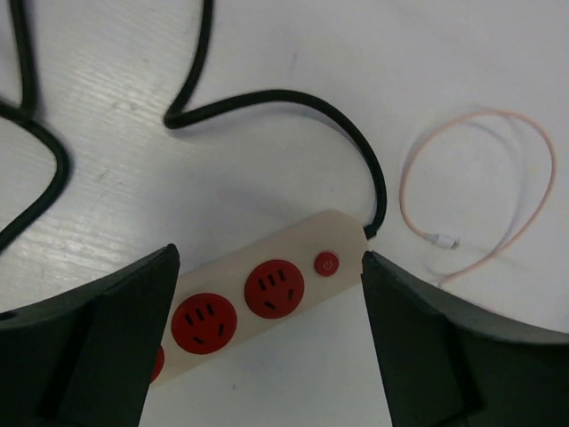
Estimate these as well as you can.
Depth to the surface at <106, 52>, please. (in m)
The depth is 0.190 metres.
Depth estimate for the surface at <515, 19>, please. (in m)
I'd estimate 0.263 metres.
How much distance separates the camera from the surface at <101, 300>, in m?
Estimated at 0.089 metres.
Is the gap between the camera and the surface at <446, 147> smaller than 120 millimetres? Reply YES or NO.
NO.
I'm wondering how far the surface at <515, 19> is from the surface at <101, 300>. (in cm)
That's roughly 33.2 centimetres.
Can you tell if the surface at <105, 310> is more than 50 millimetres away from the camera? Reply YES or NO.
YES.
